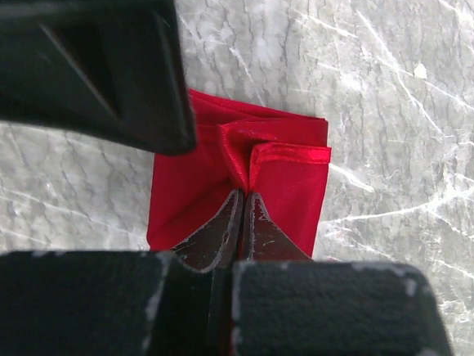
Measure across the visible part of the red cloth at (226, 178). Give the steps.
Real size ≈ 9.7 cm
Opposite edges: (153, 167), (324, 193)
Apparent size = √((324 − 153)² + (193 − 167)²) = 173 px
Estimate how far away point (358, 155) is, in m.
0.196
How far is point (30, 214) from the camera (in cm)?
15.9
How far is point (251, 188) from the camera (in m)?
0.146
